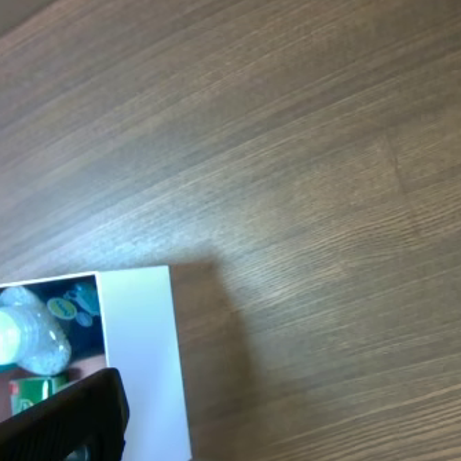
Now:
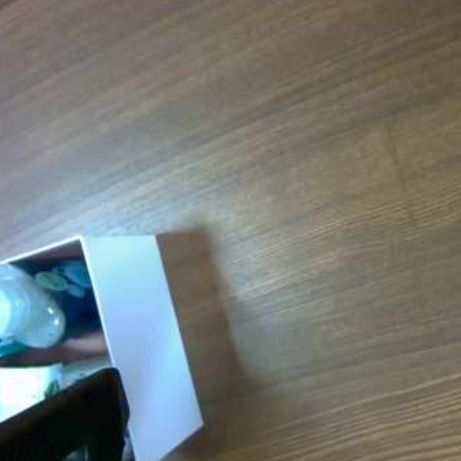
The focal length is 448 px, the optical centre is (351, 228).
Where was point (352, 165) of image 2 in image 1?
[355, 177]
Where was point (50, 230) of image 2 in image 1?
[58, 247]
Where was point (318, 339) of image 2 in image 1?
[325, 350]
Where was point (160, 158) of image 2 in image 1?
[165, 174]
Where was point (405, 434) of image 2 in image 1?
[413, 444]
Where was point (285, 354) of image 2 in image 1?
[292, 366]
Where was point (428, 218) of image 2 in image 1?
[432, 227]
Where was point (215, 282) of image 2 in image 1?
[221, 296]
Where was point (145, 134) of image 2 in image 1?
[150, 150]
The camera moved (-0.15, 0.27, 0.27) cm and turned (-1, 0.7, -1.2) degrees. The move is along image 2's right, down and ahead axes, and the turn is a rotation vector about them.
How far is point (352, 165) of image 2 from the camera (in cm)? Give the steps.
Same point in image 1: (355, 177)
Lens distortion: small
With the camera's turn undone = (355, 177) rotated by (1, -0.7, 1.2) degrees = (351, 169)
Parallax in y = 169 - 165 = 4 px, too small to triangulate
Estimated depth ~ 39.6 cm
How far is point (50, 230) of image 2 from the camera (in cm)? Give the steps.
Same point in image 1: (58, 247)
Lens distortion: small
With the camera's turn undone = (58, 247) rotated by (1, -0.7, 1.2) degrees = (50, 233)
Parallax in y = 233 - 230 = 3 px, too small to triangulate
Estimated depth ~ 45.9 cm
